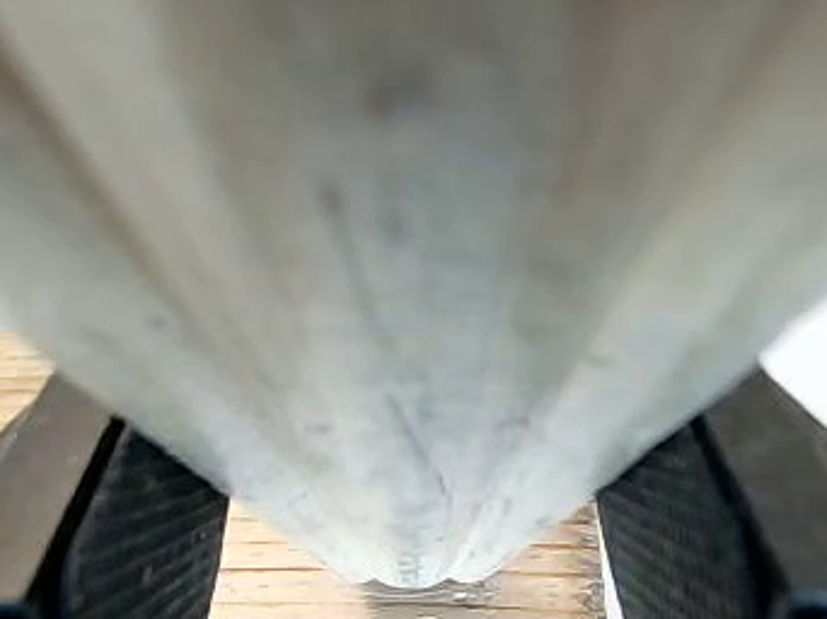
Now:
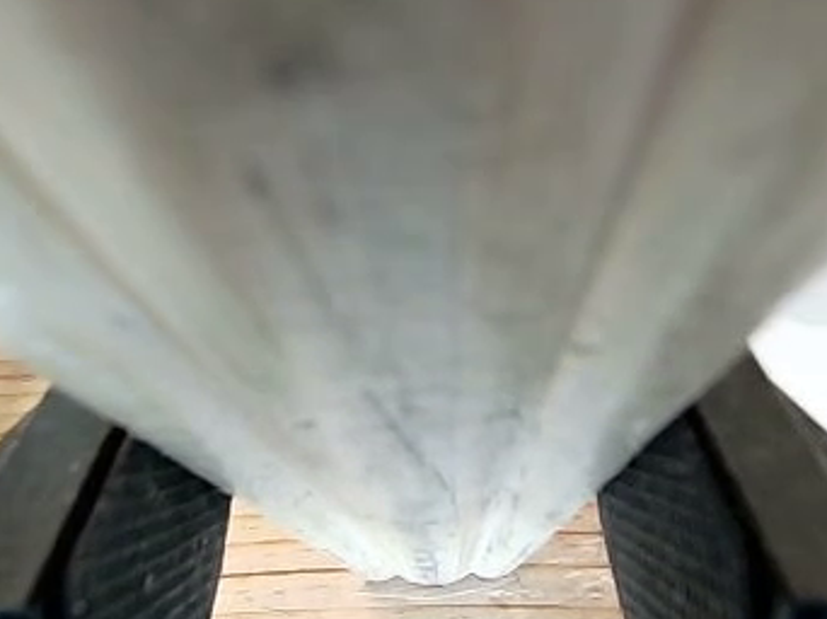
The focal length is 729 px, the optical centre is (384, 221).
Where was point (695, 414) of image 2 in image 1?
on the gripper
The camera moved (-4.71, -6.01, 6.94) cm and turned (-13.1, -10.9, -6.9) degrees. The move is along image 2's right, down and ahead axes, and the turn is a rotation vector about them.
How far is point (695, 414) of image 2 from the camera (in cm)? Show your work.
Same point in image 1: it moves with the camera, so can't triangulate
Depth ≈ 6.6 cm
